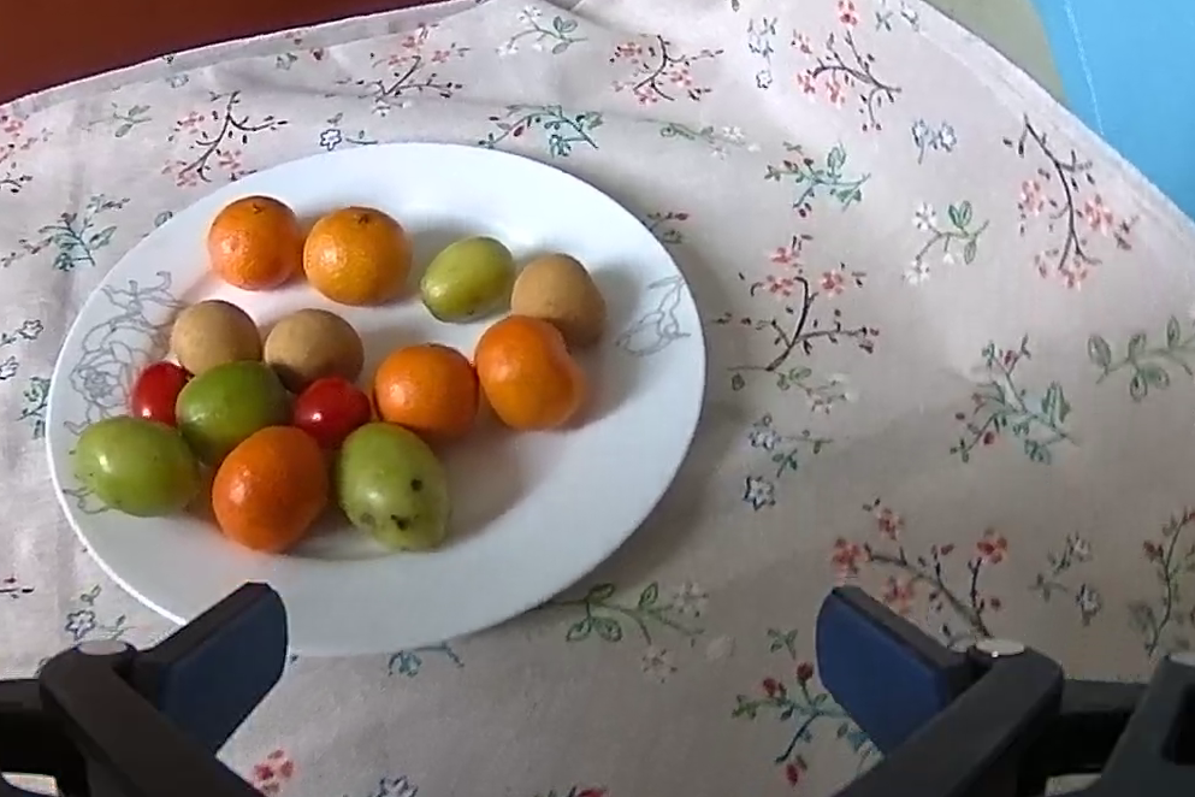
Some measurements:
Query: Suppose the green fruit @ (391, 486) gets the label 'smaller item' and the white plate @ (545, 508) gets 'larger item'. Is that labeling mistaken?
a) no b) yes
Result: a) no
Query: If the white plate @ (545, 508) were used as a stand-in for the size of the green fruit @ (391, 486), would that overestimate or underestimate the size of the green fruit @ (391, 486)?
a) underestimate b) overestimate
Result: b) overestimate
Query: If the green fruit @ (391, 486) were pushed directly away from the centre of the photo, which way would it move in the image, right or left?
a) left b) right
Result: a) left
